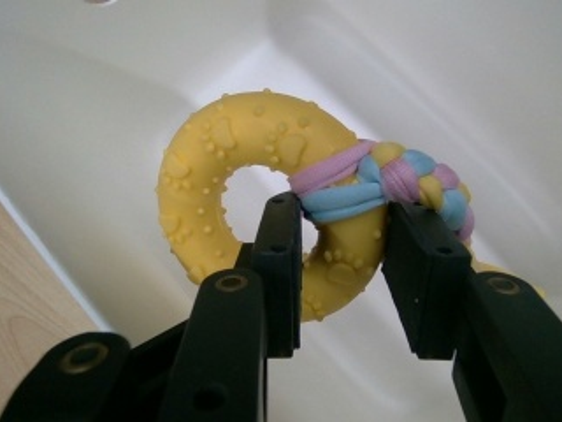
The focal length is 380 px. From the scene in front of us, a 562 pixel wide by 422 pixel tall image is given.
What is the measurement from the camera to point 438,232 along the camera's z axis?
7.9 centimetres

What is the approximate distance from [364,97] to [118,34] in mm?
140

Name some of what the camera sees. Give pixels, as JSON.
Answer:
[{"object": "yellow studded ring toy", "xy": [204, 166]}]

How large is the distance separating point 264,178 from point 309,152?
142mm

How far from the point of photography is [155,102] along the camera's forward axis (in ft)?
0.761

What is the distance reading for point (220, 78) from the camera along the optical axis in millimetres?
247

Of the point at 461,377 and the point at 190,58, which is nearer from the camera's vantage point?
the point at 461,377

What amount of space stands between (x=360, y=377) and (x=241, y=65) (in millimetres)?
204

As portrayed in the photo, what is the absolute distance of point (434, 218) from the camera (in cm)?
8.5

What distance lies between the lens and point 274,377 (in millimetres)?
219

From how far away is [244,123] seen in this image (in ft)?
0.324

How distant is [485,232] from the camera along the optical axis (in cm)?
22.0

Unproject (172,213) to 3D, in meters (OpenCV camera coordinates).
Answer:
(-0.028, 0.001, 0.103)

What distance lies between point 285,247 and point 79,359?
0.038m

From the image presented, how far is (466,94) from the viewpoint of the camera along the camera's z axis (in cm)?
21.4

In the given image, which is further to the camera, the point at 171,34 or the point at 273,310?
the point at 171,34

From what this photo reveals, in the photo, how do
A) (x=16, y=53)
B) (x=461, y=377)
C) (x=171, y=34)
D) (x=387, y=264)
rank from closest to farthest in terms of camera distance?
(x=461, y=377) < (x=387, y=264) < (x=16, y=53) < (x=171, y=34)

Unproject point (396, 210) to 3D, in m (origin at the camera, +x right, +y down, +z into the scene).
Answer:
(0.028, 0.000, 0.091)
